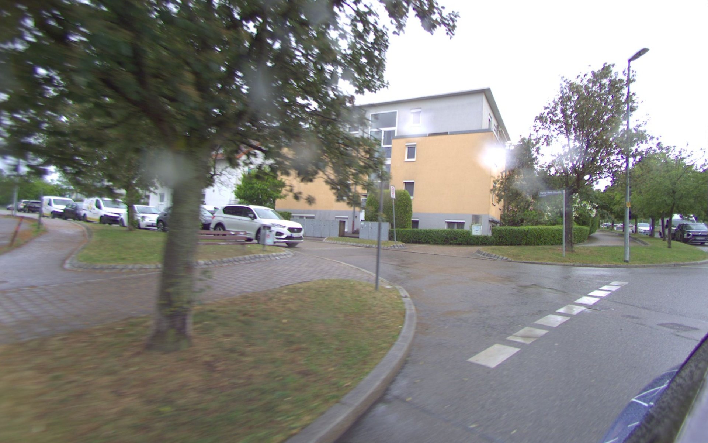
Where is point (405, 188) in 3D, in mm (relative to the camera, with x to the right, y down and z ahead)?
(4243, -2110, 27537)

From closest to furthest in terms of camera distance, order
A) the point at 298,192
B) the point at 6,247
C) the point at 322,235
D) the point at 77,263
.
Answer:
the point at 298,192 < the point at 77,263 < the point at 6,247 < the point at 322,235

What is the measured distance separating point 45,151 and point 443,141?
2485cm

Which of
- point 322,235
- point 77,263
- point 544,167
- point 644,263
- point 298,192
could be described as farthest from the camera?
point 322,235

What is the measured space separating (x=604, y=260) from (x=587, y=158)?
3776 mm

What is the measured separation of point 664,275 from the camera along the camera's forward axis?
1002 cm

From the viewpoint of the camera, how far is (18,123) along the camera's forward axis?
3.44 metres

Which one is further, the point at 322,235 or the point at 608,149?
the point at 322,235

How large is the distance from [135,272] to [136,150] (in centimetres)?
461

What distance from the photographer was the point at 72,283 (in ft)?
22.2

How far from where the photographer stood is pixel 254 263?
32.0 ft

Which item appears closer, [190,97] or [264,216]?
[190,97]

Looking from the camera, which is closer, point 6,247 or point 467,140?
point 6,247

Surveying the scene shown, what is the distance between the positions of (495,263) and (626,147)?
6228 mm

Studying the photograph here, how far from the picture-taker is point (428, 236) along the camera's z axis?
71.2ft

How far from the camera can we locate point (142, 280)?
23.3ft

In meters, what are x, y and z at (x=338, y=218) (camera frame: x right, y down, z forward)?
(-0.73, 0.09, 24.49)

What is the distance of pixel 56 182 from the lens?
150 inches

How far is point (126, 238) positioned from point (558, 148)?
18.5 m

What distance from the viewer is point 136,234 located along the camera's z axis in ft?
48.7

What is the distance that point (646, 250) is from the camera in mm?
16226

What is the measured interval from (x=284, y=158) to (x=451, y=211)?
22284 mm

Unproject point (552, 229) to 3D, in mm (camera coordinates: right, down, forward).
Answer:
(12047, 721, 21695)
